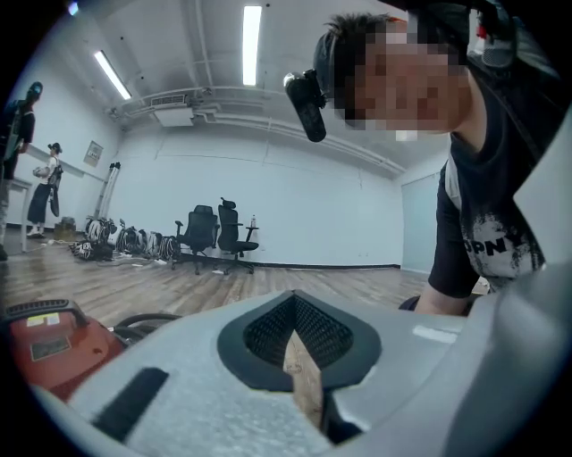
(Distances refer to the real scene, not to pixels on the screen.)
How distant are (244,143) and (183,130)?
169.8 centimetres

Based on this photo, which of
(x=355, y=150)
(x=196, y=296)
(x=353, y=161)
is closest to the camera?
(x=196, y=296)

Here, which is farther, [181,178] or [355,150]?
[355,150]

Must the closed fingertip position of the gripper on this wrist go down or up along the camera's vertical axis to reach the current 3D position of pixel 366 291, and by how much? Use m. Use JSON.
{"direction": "down", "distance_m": 0.821}

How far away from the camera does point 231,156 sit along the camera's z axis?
268.0 cm

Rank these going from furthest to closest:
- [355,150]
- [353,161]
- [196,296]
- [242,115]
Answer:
1. [353,161]
2. [355,150]
3. [242,115]
4. [196,296]

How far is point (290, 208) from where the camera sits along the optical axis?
285.4cm

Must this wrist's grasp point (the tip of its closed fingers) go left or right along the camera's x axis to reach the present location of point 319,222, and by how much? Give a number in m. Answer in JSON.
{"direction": "right", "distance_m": 0.651}

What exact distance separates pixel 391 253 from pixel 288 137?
4170 mm

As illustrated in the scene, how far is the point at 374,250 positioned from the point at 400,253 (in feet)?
3.363

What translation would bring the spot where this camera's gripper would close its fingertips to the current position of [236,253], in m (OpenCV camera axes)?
(-0.875, 0.390, 1.992)

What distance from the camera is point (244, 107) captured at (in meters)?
2.373

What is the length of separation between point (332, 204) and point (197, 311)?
302.3 centimetres

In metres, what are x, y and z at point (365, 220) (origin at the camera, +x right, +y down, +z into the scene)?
(1.915, -0.151, 3.189)

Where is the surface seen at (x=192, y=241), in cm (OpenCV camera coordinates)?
(-141.1, 22.6, 172.2)

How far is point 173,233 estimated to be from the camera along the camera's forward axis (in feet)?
7.380

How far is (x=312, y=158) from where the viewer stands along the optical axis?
121.64 inches

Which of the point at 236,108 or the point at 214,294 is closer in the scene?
the point at 214,294

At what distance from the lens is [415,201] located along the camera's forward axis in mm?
2851

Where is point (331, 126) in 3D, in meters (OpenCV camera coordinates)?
(1.030, -2.488, 2.852)

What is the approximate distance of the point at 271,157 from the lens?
2875 millimetres

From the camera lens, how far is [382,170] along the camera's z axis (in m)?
3.521

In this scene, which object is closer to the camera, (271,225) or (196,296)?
(196,296)

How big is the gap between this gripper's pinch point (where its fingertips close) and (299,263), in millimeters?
2780

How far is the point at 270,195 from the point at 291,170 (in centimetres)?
80.0

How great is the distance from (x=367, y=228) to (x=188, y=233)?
153.80 inches

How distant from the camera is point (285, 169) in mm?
2918
